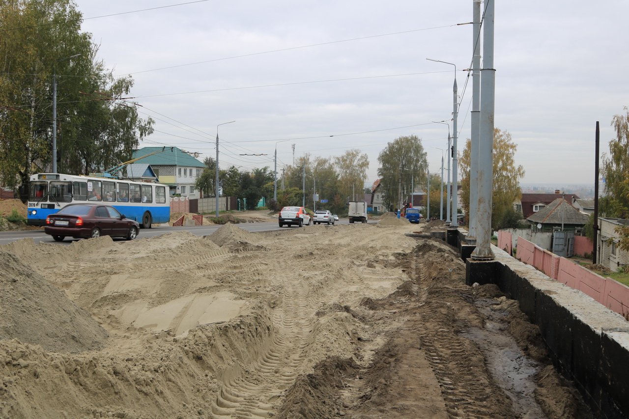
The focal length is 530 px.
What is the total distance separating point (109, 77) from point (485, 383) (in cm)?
4559

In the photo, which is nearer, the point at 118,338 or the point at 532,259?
the point at 118,338

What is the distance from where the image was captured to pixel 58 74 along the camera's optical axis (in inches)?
1384

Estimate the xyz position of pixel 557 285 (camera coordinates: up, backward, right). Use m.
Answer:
(-1.12, -7.86, 3.58)

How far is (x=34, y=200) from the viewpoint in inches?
986

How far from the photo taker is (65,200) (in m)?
25.5

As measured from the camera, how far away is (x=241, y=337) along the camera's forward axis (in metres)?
6.44

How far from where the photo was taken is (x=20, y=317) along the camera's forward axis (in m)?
5.54

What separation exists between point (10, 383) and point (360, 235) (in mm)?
26579

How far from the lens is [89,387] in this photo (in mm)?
4215

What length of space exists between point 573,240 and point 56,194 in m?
47.4

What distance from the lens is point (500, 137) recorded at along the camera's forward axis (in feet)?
207

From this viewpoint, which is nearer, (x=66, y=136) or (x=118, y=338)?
(x=118, y=338)

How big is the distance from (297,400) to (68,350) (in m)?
2.60

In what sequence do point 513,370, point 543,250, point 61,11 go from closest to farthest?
point 513,370, point 543,250, point 61,11

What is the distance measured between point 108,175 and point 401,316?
28389 millimetres

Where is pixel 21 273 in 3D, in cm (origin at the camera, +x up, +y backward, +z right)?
(-76, -630, -347)

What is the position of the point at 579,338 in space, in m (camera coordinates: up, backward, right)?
(-1.34, -5.50, 2.74)

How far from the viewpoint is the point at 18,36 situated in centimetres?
3166

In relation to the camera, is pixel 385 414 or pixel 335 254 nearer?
pixel 385 414

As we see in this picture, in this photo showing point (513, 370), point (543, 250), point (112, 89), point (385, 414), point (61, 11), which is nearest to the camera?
point (385, 414)

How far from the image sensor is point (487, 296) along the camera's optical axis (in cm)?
1027

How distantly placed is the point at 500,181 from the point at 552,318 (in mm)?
60477
